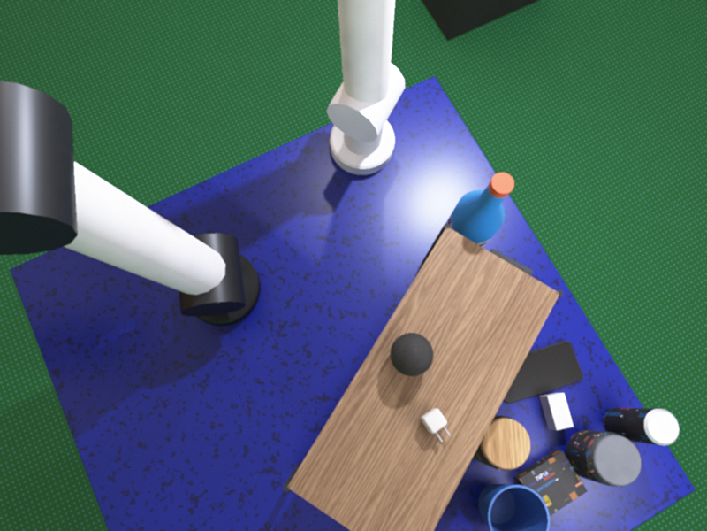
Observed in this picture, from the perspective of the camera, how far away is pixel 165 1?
2.186m

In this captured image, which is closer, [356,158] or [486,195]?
[486,195]

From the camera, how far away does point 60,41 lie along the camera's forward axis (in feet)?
6.972

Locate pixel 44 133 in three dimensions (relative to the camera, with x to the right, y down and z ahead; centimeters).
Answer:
(-25.0, -10.7, 42.6)

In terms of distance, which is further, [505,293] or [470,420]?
[505,293]

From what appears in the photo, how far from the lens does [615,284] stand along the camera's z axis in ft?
6.343

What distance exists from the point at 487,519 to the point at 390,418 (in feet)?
0.806

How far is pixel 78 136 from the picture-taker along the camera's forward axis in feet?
6.636

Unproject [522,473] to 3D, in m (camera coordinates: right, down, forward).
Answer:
(0.283, 0.347, 0.882)

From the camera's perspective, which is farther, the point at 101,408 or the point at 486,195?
the point at 101,408

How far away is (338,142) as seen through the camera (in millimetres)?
1002

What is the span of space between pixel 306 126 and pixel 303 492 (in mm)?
1618

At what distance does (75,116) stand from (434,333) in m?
1.894

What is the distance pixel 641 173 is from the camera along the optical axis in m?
2.048

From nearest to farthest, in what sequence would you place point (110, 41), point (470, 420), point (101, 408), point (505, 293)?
point (470, 420) < point (505, 293) < point (101, 408) < point (110, 41)

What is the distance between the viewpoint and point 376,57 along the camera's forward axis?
0.725 m

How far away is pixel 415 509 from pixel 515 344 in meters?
0.255

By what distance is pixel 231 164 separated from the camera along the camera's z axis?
201.1cm

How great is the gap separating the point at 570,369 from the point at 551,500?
0.220 m

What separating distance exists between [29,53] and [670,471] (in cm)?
250.2

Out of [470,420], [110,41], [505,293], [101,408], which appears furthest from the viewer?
[110,41]

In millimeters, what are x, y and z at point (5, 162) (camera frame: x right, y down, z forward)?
(-263, -78, 399)

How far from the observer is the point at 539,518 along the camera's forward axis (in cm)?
80.0
